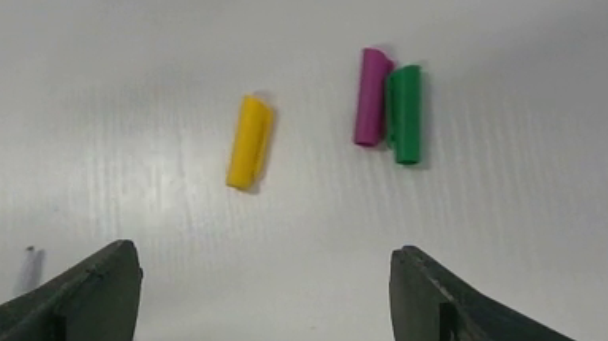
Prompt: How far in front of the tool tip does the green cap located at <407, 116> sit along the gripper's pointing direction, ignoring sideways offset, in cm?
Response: Roughly 10.4 cm.

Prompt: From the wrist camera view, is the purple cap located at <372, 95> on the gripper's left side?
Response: No.

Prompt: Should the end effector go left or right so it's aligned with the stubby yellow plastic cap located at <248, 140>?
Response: Left.

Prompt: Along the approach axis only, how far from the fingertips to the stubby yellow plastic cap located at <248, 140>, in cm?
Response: Roughly 11.0 cm.

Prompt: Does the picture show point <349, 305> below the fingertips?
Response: Yes.

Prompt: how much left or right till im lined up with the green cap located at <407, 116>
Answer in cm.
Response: 5.2 cm right.

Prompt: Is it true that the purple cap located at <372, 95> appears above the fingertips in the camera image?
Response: Yes.

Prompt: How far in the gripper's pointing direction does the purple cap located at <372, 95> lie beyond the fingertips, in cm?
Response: Roughly 11.5 cm.

